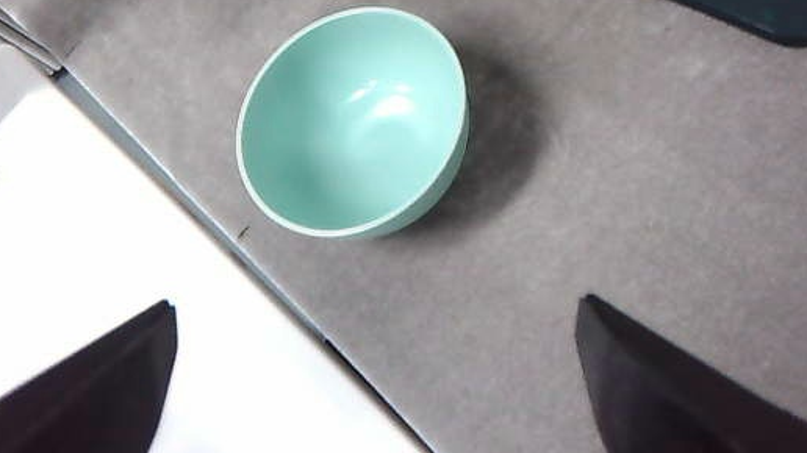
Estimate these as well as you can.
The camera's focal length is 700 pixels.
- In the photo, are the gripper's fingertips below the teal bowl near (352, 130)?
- Yes.
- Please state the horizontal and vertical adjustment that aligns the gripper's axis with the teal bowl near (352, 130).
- Move the gripper 1.4 cm to the left and 5.9 cm down.
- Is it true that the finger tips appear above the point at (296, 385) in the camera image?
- Yes.
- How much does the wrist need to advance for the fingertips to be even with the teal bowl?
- I'd say 26.5 cm.
